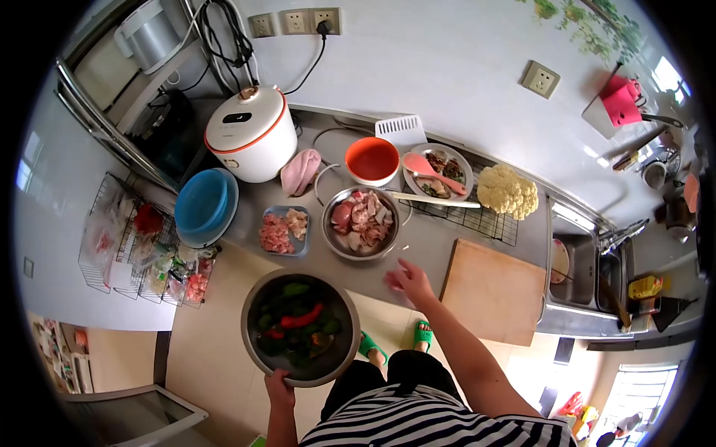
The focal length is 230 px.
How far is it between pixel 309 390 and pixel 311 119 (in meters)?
1.234

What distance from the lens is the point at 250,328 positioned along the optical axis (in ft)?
1.506

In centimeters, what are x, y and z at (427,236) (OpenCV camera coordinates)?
(20.5, 3.6, 73.3)

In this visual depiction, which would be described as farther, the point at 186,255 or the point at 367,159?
the point at 186,255

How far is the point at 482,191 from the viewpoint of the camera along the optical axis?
0.593m

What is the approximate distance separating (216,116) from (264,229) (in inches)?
14.45

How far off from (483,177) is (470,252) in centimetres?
23.0

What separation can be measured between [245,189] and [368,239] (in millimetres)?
451

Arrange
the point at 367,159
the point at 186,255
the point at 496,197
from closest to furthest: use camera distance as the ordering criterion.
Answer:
the point at 496,197 < the point at 367,159 < the point at 186,255

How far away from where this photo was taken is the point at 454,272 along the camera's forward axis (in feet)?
1.943

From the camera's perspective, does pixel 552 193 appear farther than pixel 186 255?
No

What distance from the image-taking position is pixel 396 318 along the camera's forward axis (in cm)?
128.1

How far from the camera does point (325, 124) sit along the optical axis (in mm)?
802

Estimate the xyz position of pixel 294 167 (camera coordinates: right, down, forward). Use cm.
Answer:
(-20.3, -16.7, 63.4)

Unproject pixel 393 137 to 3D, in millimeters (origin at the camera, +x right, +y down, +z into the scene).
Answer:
(89, -271, 671)

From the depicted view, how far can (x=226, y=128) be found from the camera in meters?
0.474

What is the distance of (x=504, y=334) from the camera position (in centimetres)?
52.0

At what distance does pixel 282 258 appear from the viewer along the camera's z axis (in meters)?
0.616

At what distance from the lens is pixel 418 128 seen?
0.666 m

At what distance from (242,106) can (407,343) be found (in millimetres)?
1327

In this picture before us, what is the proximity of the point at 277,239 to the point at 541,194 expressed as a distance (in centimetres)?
96.0

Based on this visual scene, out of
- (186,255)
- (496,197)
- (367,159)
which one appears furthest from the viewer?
(186,255)
